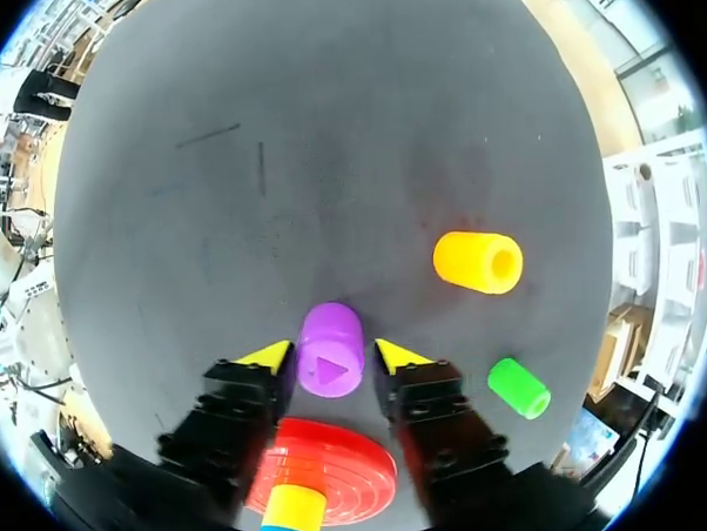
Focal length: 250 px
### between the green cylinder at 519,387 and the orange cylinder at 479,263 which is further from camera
green cylinder

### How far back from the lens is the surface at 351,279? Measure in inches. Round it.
6

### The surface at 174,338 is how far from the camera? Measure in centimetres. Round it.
15

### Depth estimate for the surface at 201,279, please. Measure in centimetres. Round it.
14

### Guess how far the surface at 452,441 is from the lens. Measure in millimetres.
53

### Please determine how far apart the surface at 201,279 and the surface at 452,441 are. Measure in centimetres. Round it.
16

